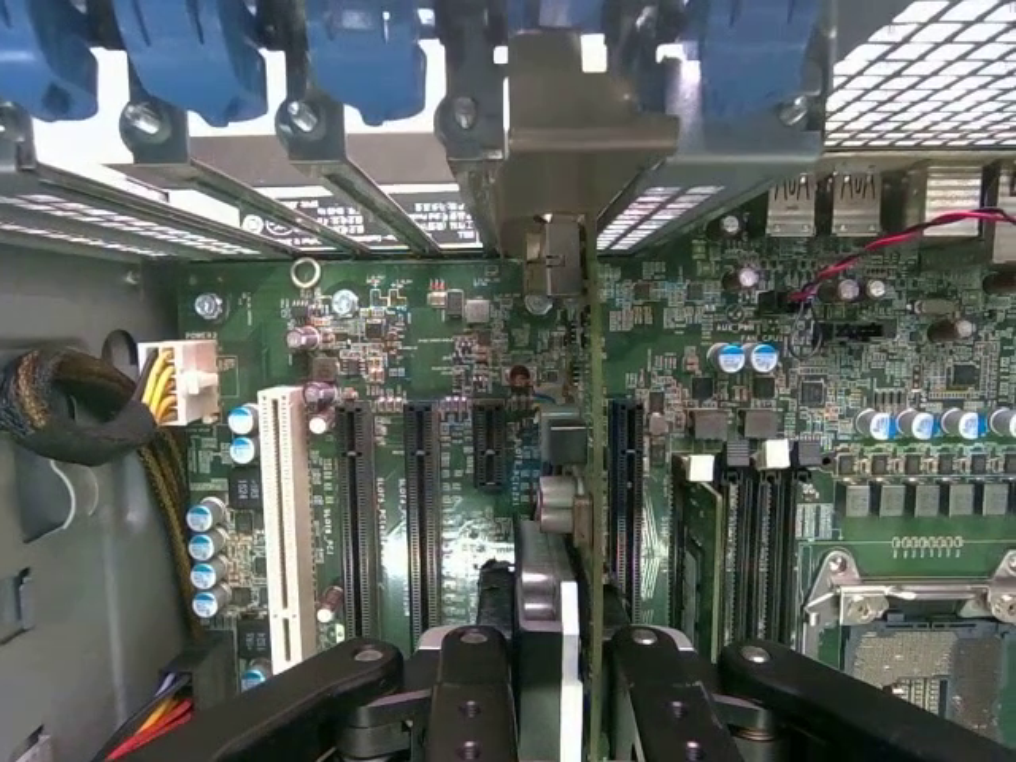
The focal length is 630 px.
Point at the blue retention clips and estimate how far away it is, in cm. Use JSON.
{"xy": [367, 62], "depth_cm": 6.8}
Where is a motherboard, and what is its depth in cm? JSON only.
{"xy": [889, 396], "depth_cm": 18.8}
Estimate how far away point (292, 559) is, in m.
0.183
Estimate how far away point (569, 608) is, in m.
0.114
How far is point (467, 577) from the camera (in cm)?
19.7
